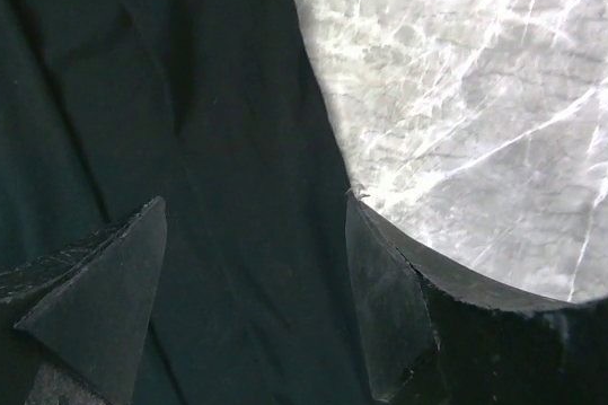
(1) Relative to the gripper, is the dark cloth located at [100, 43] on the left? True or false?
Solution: True
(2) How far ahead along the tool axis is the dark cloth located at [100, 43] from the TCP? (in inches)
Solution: 6.1 inches
